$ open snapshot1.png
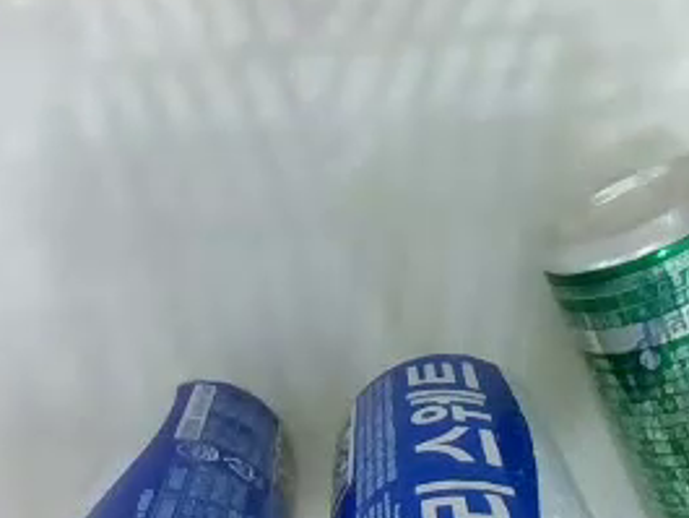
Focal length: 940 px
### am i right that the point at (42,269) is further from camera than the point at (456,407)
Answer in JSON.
{"answer": true}

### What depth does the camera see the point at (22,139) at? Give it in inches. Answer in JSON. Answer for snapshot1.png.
{"answer_in": 9.4}

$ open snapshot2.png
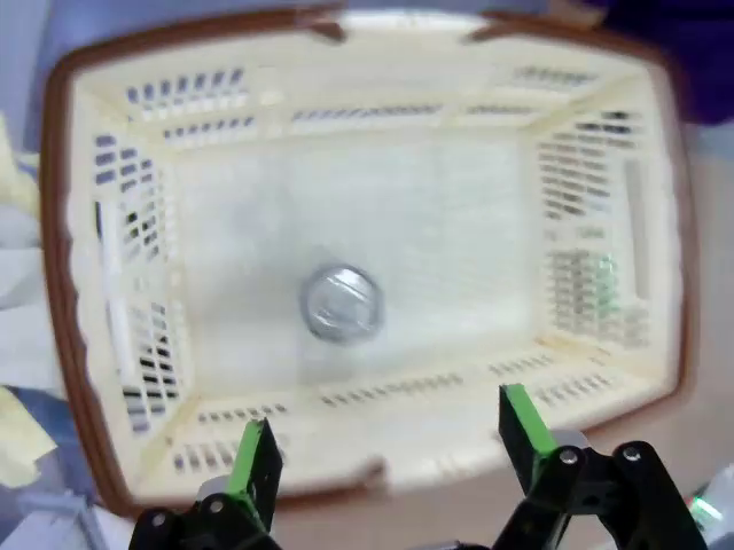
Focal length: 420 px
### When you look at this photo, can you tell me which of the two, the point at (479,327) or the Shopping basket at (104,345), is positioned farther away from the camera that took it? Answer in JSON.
{"answer": "point at (479,327)"}

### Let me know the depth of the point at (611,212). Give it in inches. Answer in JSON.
{"answer_in": 11.7}

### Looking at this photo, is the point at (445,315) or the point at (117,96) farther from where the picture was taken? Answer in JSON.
{"answer": "point at (445,315)"}

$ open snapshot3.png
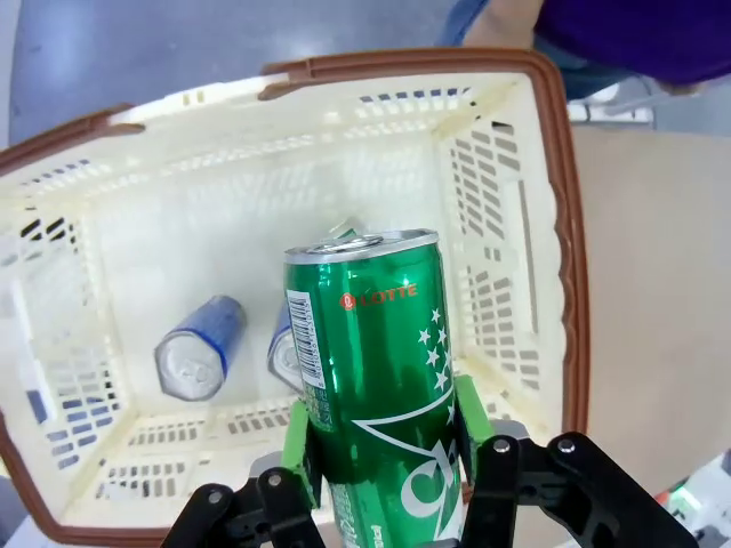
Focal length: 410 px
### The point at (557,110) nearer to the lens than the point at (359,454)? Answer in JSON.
{"answer": false}

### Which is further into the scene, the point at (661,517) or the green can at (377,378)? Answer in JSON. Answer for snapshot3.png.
{"answer": "green can at (377,378)"}

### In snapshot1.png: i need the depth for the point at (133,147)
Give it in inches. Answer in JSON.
{"answer_in": 9.4}

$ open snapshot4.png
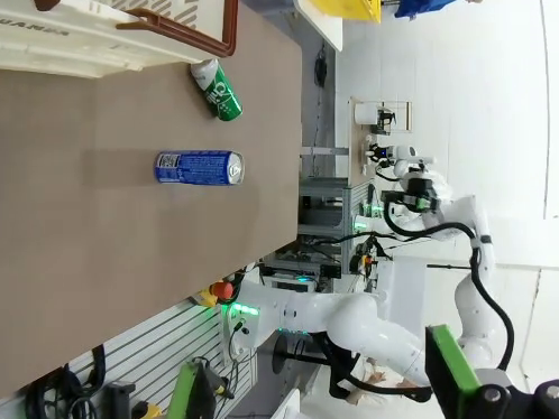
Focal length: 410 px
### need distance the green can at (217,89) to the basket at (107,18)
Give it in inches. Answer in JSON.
{"answer_in": 17.7}

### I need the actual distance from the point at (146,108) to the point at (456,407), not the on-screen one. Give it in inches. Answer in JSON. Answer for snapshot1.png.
{"answer_in": 4.5}

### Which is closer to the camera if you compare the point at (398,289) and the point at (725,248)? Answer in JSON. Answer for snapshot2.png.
{"answer": "point at (398,289)"}

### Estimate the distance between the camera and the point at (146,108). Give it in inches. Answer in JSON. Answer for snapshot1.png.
{"answer_in": 9.3}

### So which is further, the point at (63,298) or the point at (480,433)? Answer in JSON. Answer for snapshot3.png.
{"answer": "point at (63,298)"}

